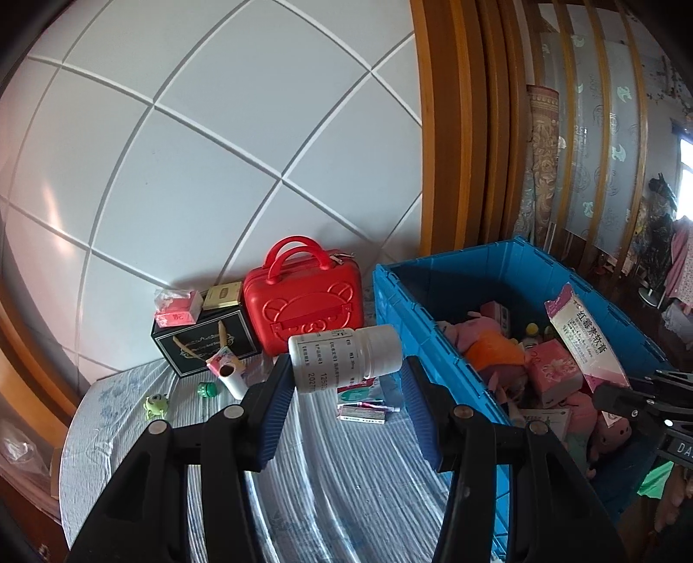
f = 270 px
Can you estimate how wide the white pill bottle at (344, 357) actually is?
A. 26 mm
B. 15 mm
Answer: A.
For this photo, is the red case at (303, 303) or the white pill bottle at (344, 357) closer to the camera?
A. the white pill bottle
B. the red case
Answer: A.
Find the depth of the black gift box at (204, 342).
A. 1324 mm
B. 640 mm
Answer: B.
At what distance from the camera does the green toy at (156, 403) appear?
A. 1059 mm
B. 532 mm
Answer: B.
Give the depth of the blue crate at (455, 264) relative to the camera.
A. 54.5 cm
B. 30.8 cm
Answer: A.
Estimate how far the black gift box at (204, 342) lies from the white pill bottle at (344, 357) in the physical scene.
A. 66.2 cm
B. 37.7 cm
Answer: A.
